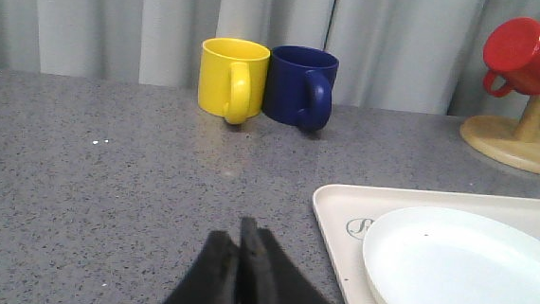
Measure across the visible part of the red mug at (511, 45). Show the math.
True size ≈ 8.0 cm
Opposite edges: (511, 19), (511, 89)
Size in the image = 89 - 19 = 70 px
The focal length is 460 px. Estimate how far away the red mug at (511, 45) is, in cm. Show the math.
Depth = focal length * true size / size in the image = 460 * 8.0 / 70 = 52.6 cm
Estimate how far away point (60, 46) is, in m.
0.637
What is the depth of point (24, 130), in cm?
50.5
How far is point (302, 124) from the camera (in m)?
0.585
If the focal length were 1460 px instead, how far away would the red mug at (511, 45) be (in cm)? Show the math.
Depth = focal length * true size / size in the image = 1460 * 8.0 / 70 = 166.9 cm
